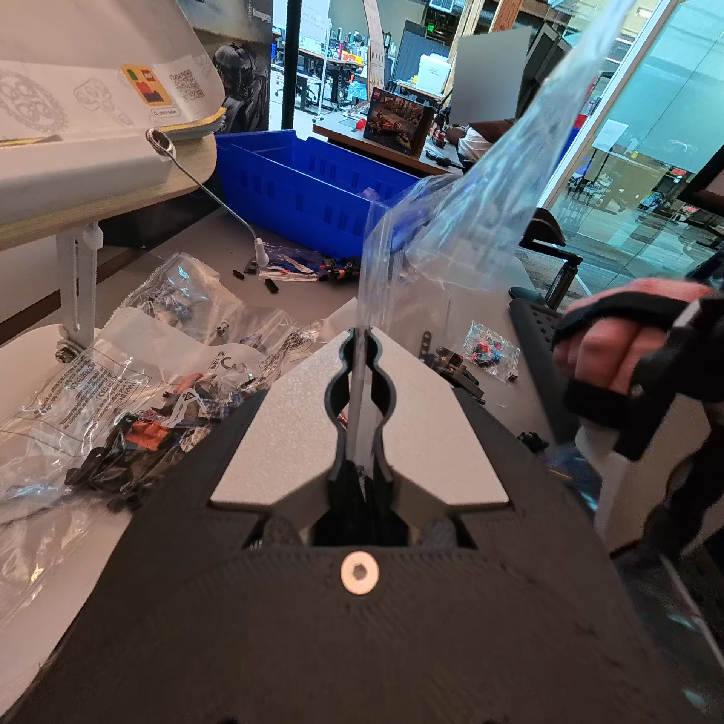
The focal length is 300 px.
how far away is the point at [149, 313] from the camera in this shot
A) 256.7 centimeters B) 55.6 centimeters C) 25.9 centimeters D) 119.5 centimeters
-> C) 25.9 centimeters
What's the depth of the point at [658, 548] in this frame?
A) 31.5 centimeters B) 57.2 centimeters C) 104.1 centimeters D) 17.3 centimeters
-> D) 17.3 centimeters
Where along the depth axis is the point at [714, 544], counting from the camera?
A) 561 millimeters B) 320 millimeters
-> B) 320 millimeters
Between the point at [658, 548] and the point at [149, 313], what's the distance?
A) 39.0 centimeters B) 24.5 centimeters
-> A) 39.0 centimeters
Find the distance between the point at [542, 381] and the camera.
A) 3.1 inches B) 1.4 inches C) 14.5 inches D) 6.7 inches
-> C) 14.5 inches
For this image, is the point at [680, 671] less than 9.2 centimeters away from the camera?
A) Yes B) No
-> B) No
